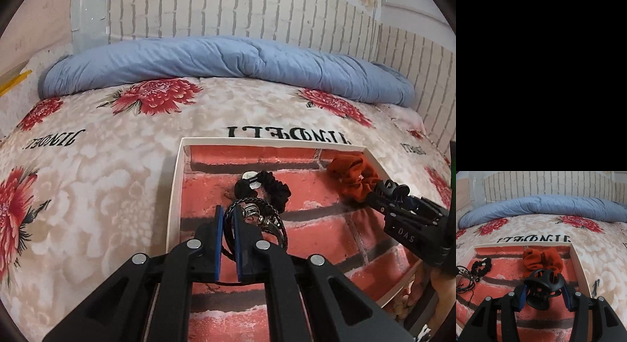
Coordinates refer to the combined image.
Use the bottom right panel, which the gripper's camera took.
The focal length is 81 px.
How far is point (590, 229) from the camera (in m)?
0.33
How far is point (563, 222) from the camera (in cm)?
40.1
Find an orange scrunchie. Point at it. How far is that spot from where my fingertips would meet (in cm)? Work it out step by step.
Where the fingertips would meet: pixel (545, 279), depth ≈ 12.9 cm
Orange scrunchie: pixel (543, 259), depth ≈ 15.9 cm
Forward = object depth - fingertip depth = 15.9 - 12.9 = 3.0 cm
Right of the fingertips ≈ -0.4 cm
Down from the fingertips ≈ -3.3 cm
Total distance = √(forward² + right² + down²) = √(3.0² + (-0.4)² + (-3.3)²) = 4.5 cm
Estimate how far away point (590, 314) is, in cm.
8.5
